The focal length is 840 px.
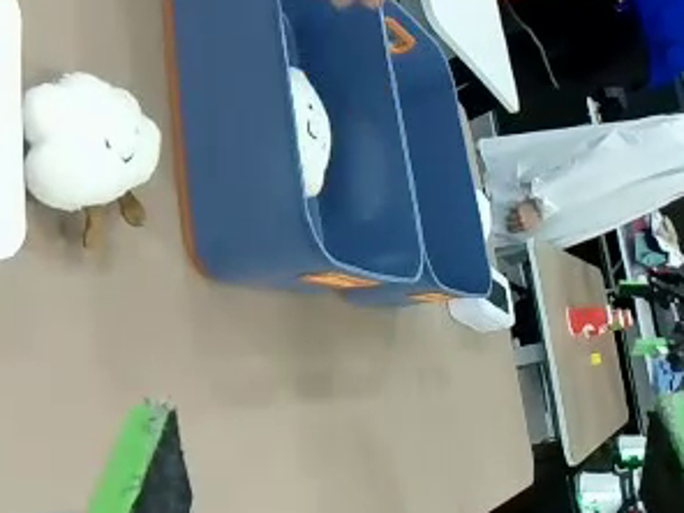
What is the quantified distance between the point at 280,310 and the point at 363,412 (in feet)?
0.47

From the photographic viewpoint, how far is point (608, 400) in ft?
9.10

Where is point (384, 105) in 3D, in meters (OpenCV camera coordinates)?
(0.035, -0.128, 0.701)

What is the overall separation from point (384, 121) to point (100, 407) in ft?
1.19

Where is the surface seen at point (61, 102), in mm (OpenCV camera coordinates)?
(-144, -76, 407)

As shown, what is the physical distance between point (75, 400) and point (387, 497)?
0.38 meters

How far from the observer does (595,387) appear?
8.297ft

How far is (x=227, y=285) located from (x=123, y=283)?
108mm

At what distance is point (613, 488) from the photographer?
2.23 m

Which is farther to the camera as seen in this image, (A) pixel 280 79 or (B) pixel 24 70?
(A) pixel 280 79

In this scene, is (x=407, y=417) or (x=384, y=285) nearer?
(x=384, y=285)

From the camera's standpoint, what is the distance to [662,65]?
126.74 inches

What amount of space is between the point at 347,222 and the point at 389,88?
0.12m

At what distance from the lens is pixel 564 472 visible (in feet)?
6.61

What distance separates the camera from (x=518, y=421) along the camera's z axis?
116.9 cm

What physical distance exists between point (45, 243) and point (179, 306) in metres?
0.12

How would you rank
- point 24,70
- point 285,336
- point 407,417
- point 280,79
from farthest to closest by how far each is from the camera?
point 407,417 → point 285,336 → point 280,79 → point 24,70

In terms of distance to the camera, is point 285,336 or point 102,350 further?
point 285,336

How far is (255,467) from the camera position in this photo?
0.56 meters

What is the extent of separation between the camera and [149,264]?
51.0 cm

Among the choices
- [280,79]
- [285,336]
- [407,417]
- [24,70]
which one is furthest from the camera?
[407,417]

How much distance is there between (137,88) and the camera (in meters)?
0.53

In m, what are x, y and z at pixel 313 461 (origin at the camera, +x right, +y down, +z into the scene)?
(-0.024, 0.157, 0.633)
